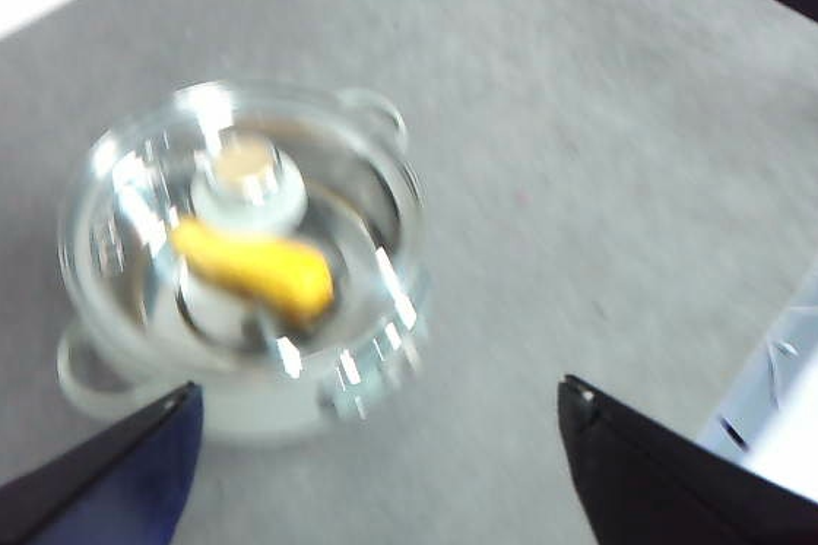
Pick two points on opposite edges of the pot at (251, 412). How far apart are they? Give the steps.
True size ~ 23.0 cm
Edge pixels: (58, 261), (419, 265)
Size in pixels = sqrt((419 - 58)**2 + (265 - 261)**2) = 361 px
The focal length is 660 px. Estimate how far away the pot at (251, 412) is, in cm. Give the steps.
Distance = focal length * true size / size in pixels = 660 * 23.0 / 361 = 42.0 cm
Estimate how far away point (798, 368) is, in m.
0.57
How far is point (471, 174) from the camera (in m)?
0.65
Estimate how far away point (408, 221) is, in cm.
46.5
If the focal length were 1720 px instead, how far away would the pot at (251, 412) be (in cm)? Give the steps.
Distance = focal length * true size / size in pixels = 1720 * 23.0 / 361 = 109.6 cm
